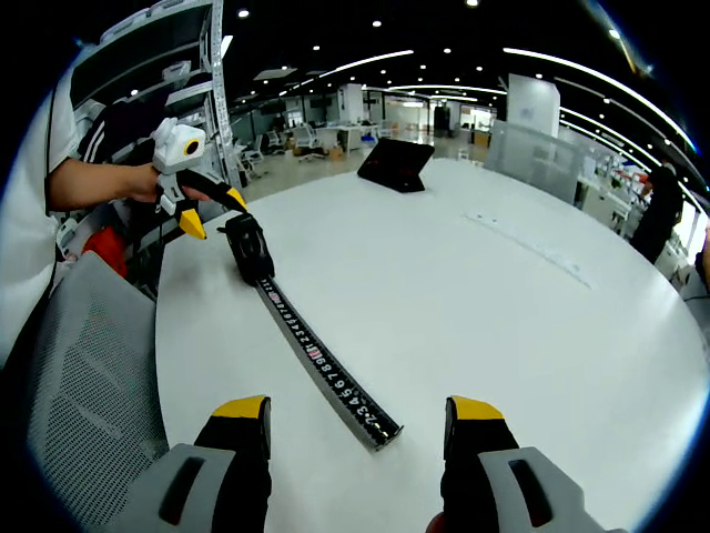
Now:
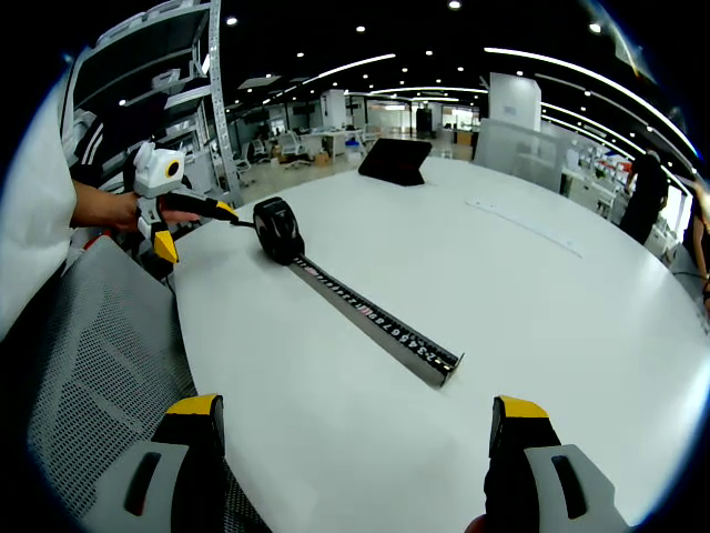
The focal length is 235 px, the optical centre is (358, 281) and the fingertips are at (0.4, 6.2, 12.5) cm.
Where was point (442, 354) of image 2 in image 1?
[383, 418]
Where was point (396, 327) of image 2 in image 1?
[342, 377]
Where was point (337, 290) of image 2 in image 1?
[293, 324]
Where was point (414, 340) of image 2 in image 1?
[357, 396]
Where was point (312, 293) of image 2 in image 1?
[271, 323]
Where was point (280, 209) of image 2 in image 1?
[246, 230]
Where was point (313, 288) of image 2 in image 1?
[273, 317]
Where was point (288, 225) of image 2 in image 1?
[254, 247]
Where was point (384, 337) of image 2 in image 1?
[327, 387]
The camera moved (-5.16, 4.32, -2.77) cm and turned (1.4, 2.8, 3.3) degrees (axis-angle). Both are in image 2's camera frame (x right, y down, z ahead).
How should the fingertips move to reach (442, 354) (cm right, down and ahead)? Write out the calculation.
In image 1: (383, 418)
Lens distortion: too large to triangulate
Estimated depth ~ 17.6 cm
Right of the camera ~ 6.8 cm
Down from the camera ~ 5.9 cm
Offset = (right, down, depth) - fingertips = (6.8, 5.9, 17.6) - (0.4, 6.2, 12.5) = (6.4, -0.3, 5.1) cm
Between the fingers? no
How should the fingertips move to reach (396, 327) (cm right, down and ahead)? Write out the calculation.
In image 1: (342, 377)
Lens distortion: small
Corrected for the turn = (342, 377) rotated by (-1.4, -2.8, -3.3) degrees = (336, 385)
Shift in x = 336 - 396 = -60 px
Pixels from centre = 336 - 358 = -22 px
Depth = (focal length * move right - pixels from centre * move ahead) / shift = (235 * (-5.16) - (-22) * (-2.77)) / (-60) = (-1212.6 - 60.94) / (-60) = -1273.54 / (-60) = 21.2 cm
Right of the camera = (x - centre x) * depth / focal length = (396 - 358) * 21.2 / 235 = 3.4 cm
Down from the camera = (y - centre y) * depth / focal length = (327 - 281) * 21.2 / 235 = 4.1 cm
Offset = (right, down, depth) - fingertips = (3.4, 4.1, 21.2) - (0.4, 6.2, 12.5) = (3.0, -2.1, 8.7) cm
Between the fingers? no
